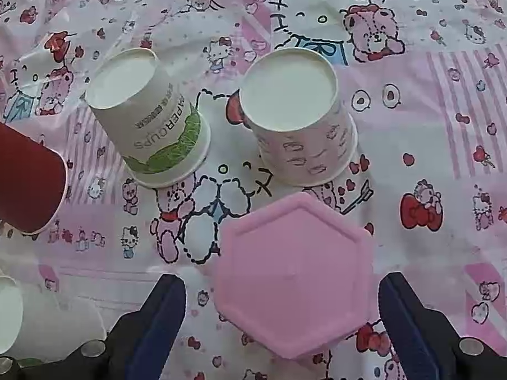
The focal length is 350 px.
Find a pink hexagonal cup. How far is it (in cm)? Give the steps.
Location: (295, 272)
Endpoints: (217, 309), (372, 245)
Span in the image = √((372 - 217)² + (309 - 245)²) = 168 px
True span ≈ 4.9 cm
Distance from the camera = focal length × true span / span in the image = 350 × 4.9 / 168 = 10.2 cm
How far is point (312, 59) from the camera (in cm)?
17.8
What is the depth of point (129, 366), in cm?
6.4
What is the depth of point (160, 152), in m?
0.214
